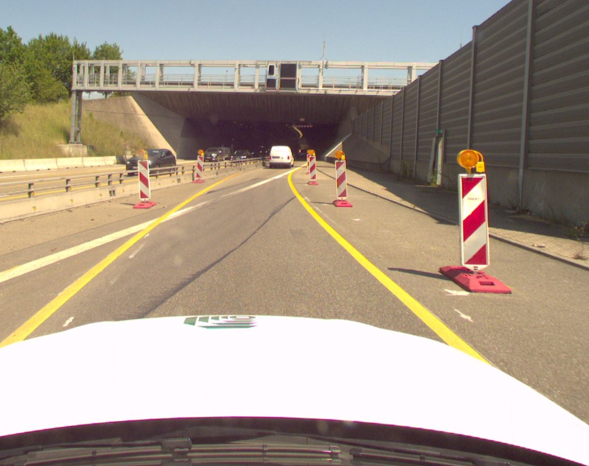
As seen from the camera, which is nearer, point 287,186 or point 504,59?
point 504,59

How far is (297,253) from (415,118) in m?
20.0

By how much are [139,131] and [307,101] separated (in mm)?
22153

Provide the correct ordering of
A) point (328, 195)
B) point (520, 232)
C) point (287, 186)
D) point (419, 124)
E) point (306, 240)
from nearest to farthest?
1. point (306, 240)
2. point (520, 232)
3. point (328, 195)
4. point (287, 186)
5. point (419, 124)

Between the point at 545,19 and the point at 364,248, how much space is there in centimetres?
821

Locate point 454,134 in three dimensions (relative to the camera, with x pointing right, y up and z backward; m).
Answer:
(6.03, 3.84, -18.14)

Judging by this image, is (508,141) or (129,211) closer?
(129,211)

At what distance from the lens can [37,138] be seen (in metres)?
34.2

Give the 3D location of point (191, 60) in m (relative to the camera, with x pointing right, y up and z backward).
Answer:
(-9.00, 14.80, -36.08)

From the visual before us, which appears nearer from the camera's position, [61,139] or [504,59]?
[504,59]

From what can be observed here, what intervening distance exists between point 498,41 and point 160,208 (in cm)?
1115

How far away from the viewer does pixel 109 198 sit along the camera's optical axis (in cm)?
1279

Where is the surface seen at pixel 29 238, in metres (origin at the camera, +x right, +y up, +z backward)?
(-4.59, -0.17, -7.11)

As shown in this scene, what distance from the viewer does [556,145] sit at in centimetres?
1084

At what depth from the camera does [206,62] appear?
36.2m

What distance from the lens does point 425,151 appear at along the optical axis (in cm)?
2261

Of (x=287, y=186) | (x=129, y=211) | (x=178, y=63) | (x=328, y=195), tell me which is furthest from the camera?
(x=178, y=63)

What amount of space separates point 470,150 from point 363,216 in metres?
7.38

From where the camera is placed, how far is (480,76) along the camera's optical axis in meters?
15.3

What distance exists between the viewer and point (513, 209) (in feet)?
41.4

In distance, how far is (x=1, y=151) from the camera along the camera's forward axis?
2758 centimetres

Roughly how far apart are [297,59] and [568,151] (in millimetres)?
28700

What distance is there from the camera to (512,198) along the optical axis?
1292cm
